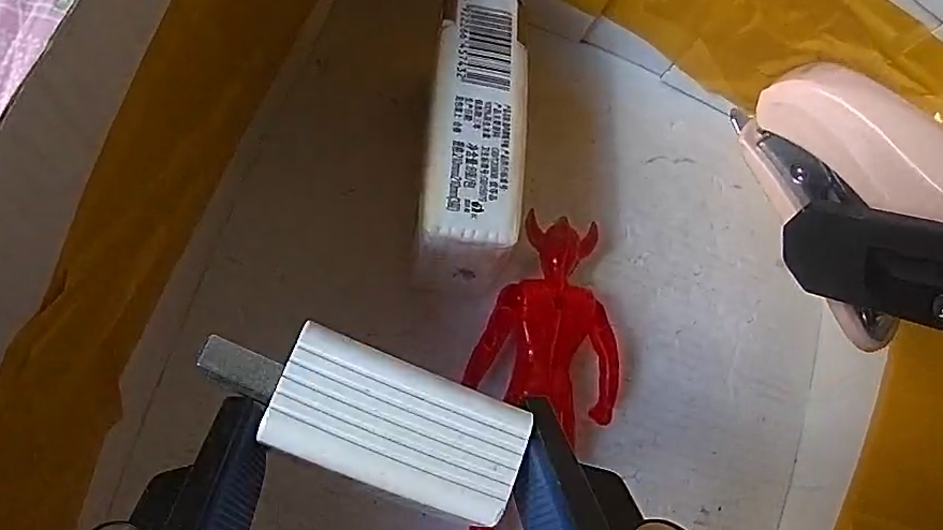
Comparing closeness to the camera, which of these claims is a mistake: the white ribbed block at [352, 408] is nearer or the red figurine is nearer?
the red figurine is nearer
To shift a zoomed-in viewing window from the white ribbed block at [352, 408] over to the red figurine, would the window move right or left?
right
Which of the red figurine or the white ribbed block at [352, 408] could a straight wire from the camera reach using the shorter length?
the white ribbed block
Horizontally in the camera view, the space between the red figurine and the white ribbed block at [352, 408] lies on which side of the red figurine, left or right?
left
